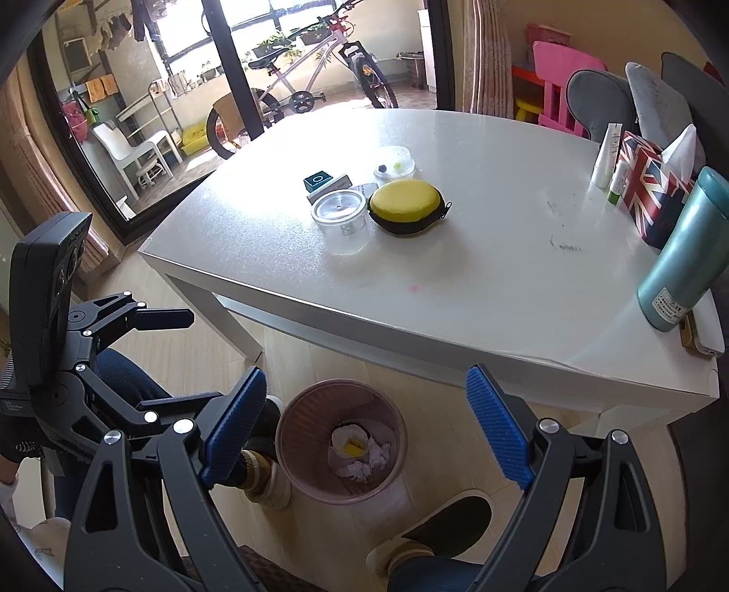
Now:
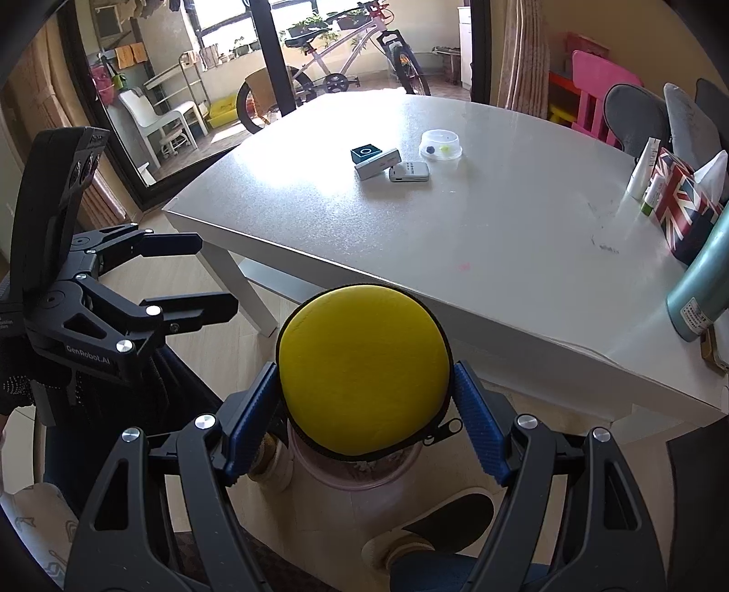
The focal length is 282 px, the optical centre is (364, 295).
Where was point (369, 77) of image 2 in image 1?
[335, 91]
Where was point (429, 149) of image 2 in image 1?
[381, 168]
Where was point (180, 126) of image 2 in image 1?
[155, 156]
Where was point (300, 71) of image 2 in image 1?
[266, 92]
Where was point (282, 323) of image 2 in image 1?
[267, 347]
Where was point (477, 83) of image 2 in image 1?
[441, 85]
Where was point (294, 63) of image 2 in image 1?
[258, 85]
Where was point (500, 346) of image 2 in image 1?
[455, 362]
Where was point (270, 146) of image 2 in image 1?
[234, 179]
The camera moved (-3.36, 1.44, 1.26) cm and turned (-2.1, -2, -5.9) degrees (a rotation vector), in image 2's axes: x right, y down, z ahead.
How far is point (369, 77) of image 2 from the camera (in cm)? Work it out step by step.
Same point in image 1: (335, 91)
Lens distortion: too large to triangulate
Estimated depth ≈ 220.6 cm
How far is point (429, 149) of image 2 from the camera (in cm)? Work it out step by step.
Same point in image 1: (381, 168)
Lens distortion: too large to triangulate
Estimated depth ≈ 33.7 cm
